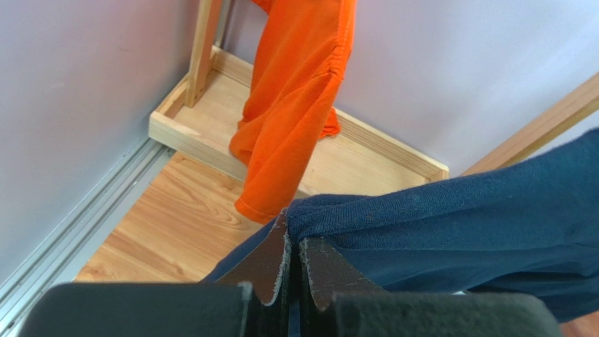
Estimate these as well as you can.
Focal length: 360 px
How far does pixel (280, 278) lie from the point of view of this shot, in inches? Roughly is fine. 3 inches
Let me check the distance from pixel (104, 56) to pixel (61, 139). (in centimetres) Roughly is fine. 11 centimetres
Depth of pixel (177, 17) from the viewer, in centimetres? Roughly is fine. 56 centimetres
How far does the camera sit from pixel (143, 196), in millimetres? 570 millimetres
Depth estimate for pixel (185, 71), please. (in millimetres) 704 millimetres
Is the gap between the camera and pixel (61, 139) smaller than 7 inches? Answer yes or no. no
